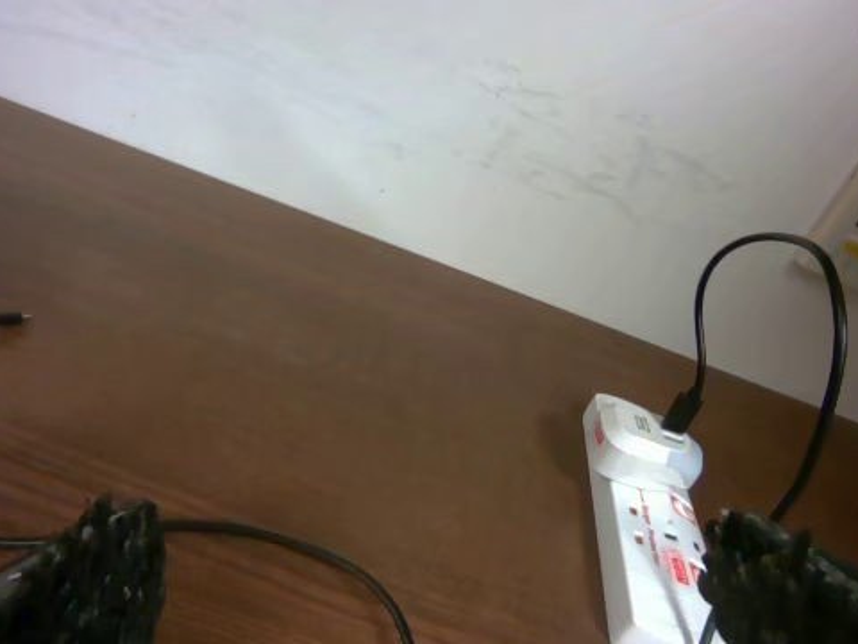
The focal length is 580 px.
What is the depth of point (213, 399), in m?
0.344
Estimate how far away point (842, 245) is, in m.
0.564
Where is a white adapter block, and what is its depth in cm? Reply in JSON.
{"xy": [651, 544], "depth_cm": 33.0}
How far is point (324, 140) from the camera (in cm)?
58.3
